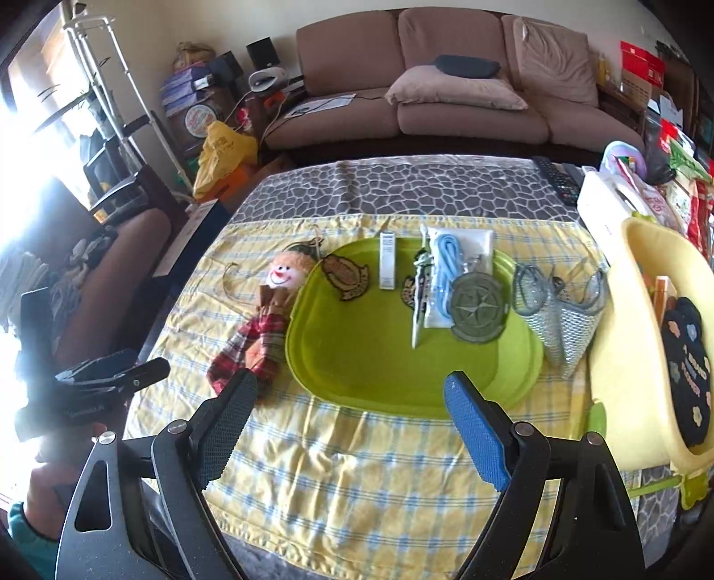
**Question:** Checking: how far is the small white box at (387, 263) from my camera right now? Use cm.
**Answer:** Roughly 35.9cm from the viewpoint.

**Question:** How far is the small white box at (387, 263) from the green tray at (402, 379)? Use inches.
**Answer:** That's roughly 6.0in.

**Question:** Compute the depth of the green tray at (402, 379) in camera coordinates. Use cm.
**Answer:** Estimated at 29.3cm.

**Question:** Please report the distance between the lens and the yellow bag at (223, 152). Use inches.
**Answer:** I'd say 36.4in.

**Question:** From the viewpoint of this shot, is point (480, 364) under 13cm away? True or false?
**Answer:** False

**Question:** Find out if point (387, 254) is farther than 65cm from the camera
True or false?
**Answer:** False

